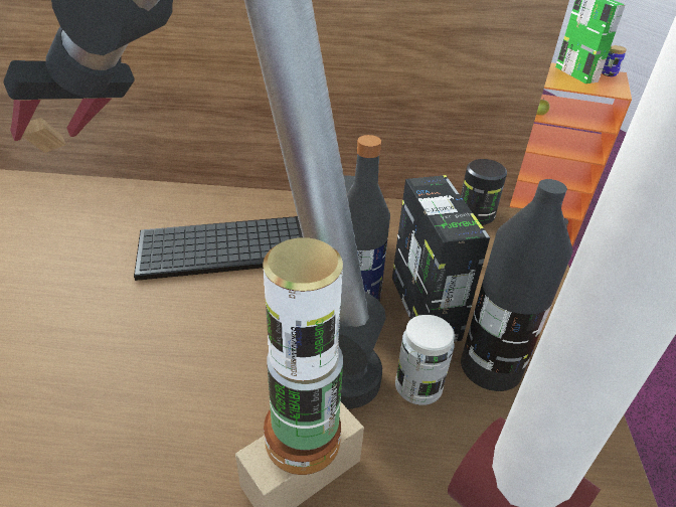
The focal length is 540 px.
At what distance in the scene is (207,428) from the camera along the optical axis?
70.5 cm

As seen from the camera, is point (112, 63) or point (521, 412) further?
point (112, 63)

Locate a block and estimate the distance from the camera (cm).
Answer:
(43, 135), 67.1 cm

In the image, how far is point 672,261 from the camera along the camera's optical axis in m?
0.258

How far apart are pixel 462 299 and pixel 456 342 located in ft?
0.305

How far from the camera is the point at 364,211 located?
732mm

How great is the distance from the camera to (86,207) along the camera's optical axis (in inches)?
42.23

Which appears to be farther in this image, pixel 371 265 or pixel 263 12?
pixel 371 265

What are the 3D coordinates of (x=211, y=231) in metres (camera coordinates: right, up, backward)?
(-0.235, 0.040, -0.999)

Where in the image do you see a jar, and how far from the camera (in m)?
[425, 359], 0.683 m

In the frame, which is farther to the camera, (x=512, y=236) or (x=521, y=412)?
(x=512, y=236)

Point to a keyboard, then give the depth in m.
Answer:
(210, 246), 0.965 m

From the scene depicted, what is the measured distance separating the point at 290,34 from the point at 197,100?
94.7cm

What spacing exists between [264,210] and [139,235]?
24.5cm

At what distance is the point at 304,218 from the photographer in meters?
0.583

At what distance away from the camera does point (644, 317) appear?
0.922 ft

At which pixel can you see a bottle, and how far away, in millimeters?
(518, 290), 651 millimeters

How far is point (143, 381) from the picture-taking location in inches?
29.77

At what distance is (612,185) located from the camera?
10.68 inches

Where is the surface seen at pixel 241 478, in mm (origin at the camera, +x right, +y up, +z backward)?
(-111, -259, -620)

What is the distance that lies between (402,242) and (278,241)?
0.244m
